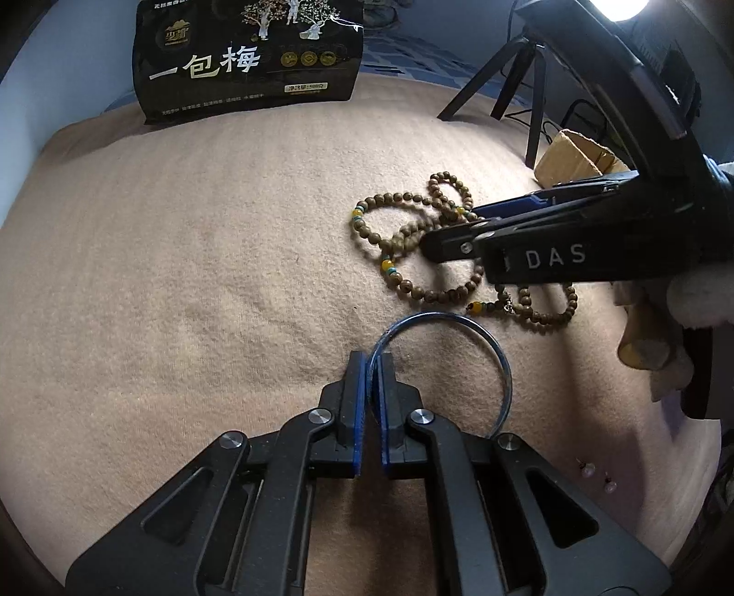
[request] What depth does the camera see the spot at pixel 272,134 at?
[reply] approximately 201 millimetres
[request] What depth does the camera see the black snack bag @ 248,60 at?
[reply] approximately 184 millimetres
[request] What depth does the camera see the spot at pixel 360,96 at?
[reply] approximately 274 millimetres
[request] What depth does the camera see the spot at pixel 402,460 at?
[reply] approximately 67 millimetres
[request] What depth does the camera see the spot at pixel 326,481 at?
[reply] approximately 88 millimetres
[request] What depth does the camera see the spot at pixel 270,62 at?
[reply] approximately 194 millimetres
